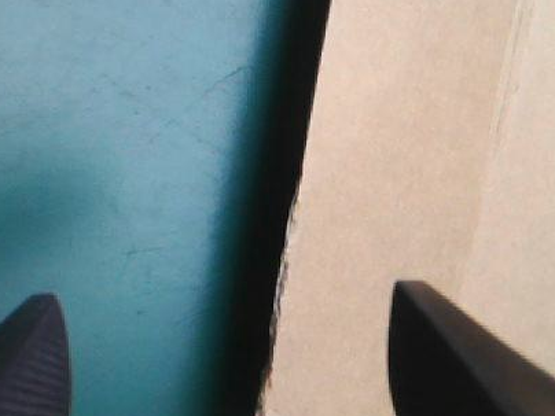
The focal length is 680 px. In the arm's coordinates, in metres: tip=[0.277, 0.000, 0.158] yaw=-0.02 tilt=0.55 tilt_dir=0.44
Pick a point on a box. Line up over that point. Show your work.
Box: pixel (433, 139)
Where the gripper would land: (81, 238)
Error right in the picture: about 0.130 m
Error up in the picture: about 0.020 m
Picture right, in the arm's axes = (cos(yaw), sin(yaw)) = (cos(-0.02), sin(-0.02)) = (1.000, -0.020)
Picture up, in the arm's axes = (-sin(yaw), cos(yaw)) = (0.020, 1.000)
Move = error right * picture right + error up * picture up = 0.130 * (1.000, -0.020) + 0.020 * (0.020, 1.000) = (0.130, 0.017) m
Goal = tip + move = (0.277, 0.000) + (0.130, 0.017) = (0.407, 0.017) m
Length of the move = sqrt(0.130^2 + 0.017^2) = 0.131 m
Lined up already (within 0.02 m)? 0.131 >= 0.02, so no
